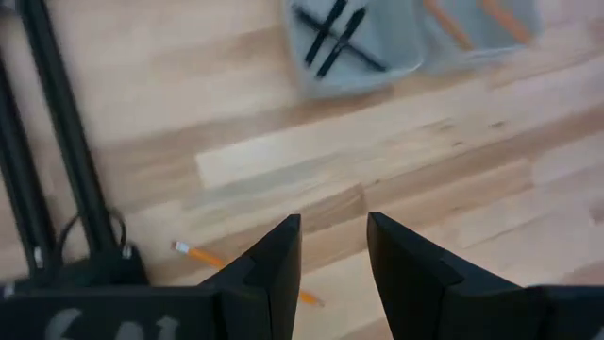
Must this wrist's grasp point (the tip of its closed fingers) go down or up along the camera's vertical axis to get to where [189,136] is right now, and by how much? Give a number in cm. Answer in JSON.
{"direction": "up", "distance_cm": 6.3}

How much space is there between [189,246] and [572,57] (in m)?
0.634

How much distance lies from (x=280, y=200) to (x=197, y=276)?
0.129 metres

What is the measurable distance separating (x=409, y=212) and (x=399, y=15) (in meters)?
0.250

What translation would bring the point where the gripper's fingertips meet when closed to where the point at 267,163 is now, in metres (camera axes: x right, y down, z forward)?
(-0.056, -0.031, 0.266)

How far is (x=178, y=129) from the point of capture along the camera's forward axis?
0.357 m

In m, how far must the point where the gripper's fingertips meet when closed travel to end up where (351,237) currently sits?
0.292

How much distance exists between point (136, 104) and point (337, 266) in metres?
0.308

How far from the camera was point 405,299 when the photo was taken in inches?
2.99

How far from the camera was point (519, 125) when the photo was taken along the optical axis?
454 millimetres

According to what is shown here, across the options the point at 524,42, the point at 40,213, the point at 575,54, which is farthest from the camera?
the point at 575,54

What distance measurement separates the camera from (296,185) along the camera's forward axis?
1.249 ft

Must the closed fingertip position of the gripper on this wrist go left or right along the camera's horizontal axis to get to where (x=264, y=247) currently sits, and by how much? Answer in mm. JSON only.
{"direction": "left", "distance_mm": 20}

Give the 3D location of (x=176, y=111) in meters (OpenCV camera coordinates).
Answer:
(-0.150, -0.073, 0.358)

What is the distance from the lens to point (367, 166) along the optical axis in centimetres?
40.1

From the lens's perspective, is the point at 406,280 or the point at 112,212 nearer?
the point at 406,280

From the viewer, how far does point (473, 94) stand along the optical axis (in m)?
0.441

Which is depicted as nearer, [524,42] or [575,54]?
[524,42]

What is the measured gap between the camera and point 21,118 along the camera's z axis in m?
0.317

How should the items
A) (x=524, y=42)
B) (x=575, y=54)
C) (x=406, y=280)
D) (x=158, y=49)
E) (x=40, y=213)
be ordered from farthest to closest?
(x=575, y=54) > (x=524, y=42) > (x=158, y=49) > (x=40, y=213) > (x=406, y=280)

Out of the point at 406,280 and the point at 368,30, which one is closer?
the point at 406,280

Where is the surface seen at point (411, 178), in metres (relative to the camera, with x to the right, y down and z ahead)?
(0.144, 0.006, 0.413)

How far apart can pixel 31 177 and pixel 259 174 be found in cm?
23.4

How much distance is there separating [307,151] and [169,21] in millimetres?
227

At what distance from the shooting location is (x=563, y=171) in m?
0.464

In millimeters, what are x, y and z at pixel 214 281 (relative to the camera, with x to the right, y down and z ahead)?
(-18, 21, 61)

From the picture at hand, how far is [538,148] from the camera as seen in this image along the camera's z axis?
1.500ft
